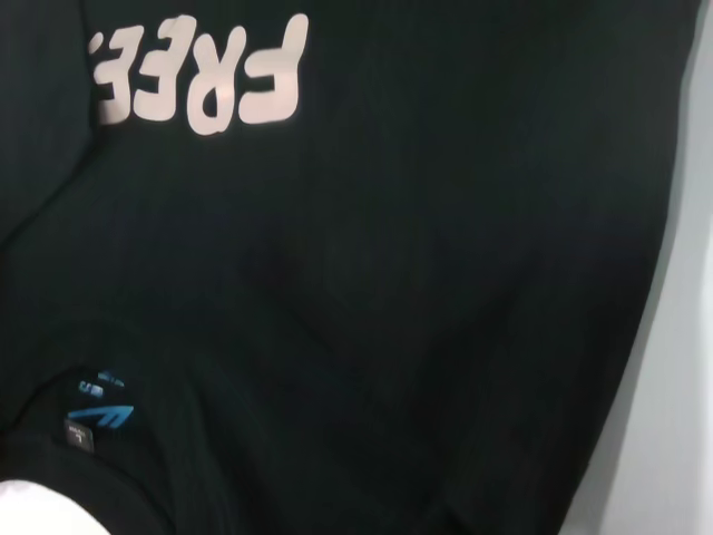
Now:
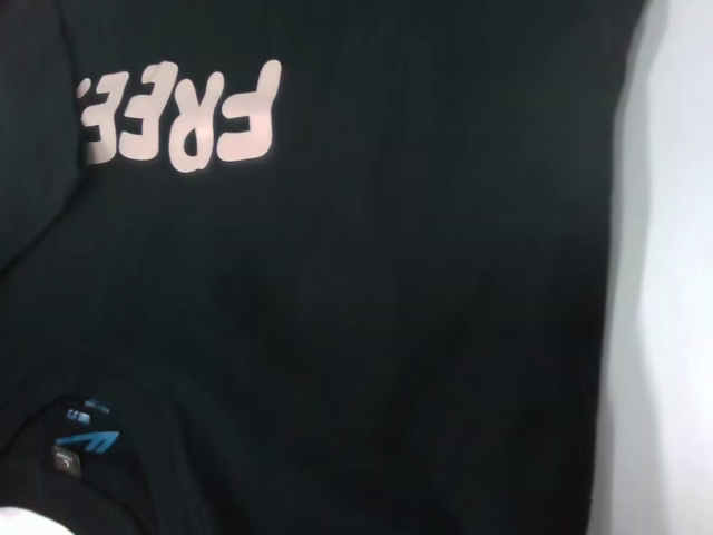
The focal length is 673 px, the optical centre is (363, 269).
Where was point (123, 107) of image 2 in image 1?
[137, 64]
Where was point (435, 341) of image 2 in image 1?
[475, 323]
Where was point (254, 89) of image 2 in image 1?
[279, 46]
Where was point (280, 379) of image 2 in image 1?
[305, 358]
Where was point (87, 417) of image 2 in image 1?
[100, 390]
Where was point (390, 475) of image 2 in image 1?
[423, 463]
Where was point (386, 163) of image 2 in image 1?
[424, 128]
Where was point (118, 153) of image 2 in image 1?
[133, 113]
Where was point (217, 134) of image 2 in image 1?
[239, 94]
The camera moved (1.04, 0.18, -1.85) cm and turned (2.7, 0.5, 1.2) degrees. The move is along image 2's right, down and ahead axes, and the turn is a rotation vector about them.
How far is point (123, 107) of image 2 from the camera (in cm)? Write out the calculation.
In image 1: (137, 64)
Lens distortion: small
Corrected for the turn = (137, 64) rotated by (-2.7, -0.5, -1.2) degrees = (130, 102)
Shift in x = 130 − 123 = 7 px, too small to triangulate
Depth ≈ 38.5 cm
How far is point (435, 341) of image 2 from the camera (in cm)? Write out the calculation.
In image 1: (475, 323)
Lens distortion: small
Corrected for the turn = (475, 323) rotated by (-2.7, -0.5, -1.2) degrees = (471, 353)
Shift in x = 471 − 435 = 36 px
Pixels from centre = 471 − 363 = 108 px
Depth = (focal length × move right − pixels from centre × move ahead) / shift = (673 × 1.04 − 108 × (-1.85)) / 36 = (699.92 − (-199.8)) / 36 = 899.72 / 36 = 25.0 cm
